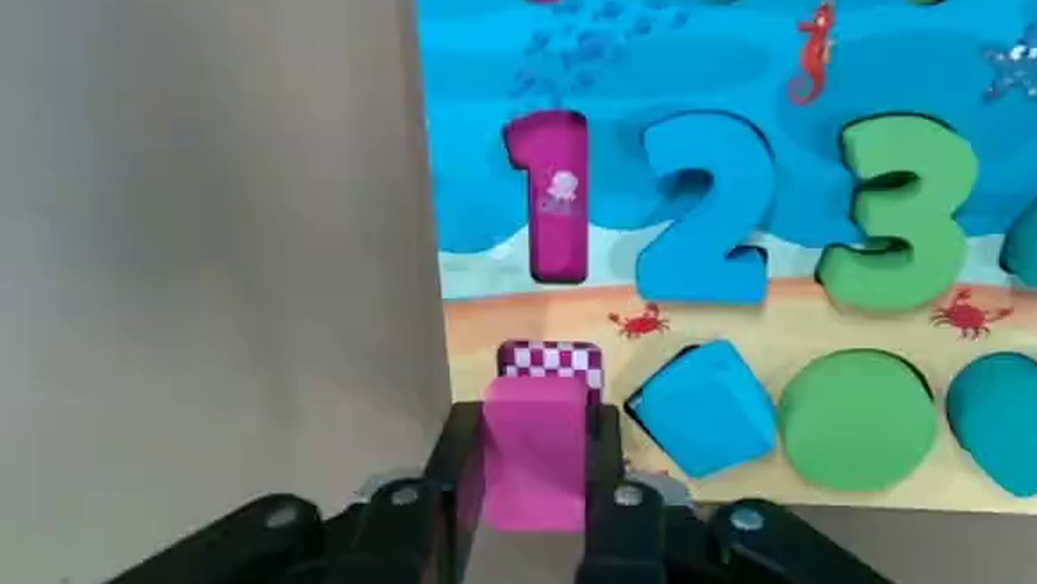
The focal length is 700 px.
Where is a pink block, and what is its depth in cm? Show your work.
Pixel: (532, 415)
Edges: (535, 377), (535, 531)
Apparent span = 531 - 377 = 154 px
Actual span ≈ 3.4 cm
Distance = focal length · actual span / apparent span = 700 · 3.4 / 154 = 15.5 cm
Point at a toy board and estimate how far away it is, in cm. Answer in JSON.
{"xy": [782, 49], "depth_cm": 12.9}
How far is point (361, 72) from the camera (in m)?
0.141
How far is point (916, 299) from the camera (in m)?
0.141
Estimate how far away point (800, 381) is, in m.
0.151
